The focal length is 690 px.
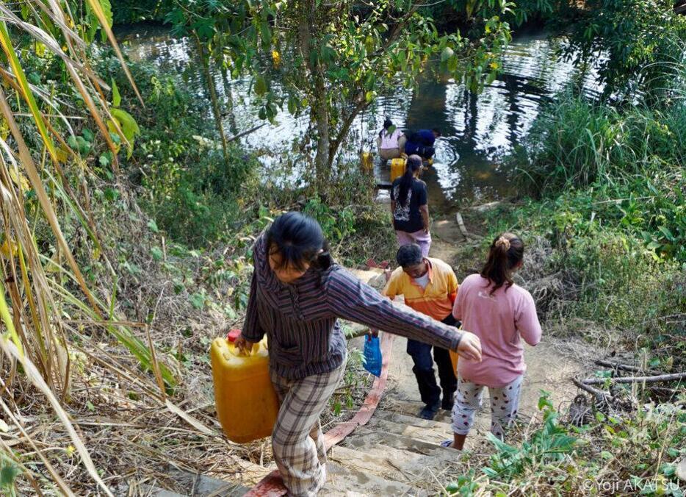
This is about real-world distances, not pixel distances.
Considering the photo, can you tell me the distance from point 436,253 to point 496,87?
7.69 metres

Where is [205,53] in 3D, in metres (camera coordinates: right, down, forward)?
(-1.59, -2.25, 7.93)

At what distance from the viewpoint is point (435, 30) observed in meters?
7.54

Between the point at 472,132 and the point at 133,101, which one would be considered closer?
the point at 133,101

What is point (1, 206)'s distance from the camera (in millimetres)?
2107

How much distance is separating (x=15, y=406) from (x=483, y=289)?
220 cm

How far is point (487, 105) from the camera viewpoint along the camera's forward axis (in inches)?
549

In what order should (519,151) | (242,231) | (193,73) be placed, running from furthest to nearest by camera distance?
(519,151), (193,73), (242,231)

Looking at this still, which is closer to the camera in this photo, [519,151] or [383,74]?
[383,74]

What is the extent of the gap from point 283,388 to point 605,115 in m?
7.89

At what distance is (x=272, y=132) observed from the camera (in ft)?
41.1

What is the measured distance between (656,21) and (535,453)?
358 inches

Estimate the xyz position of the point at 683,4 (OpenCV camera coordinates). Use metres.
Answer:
(5.95, -4.27, 11.99)

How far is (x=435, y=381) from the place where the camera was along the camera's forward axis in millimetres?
4801

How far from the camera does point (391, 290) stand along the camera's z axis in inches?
175

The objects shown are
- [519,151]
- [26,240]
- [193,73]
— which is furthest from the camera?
[519,151]

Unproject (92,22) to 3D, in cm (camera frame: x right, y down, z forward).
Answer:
(-105, -94, 287)

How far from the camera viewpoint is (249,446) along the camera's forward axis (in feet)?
11.5

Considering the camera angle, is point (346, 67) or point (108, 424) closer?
point (108, 424)

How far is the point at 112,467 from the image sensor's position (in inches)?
111

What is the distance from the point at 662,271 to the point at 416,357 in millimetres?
2852

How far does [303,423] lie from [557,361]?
3.16 m

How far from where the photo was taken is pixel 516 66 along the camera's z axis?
15844 millimetres
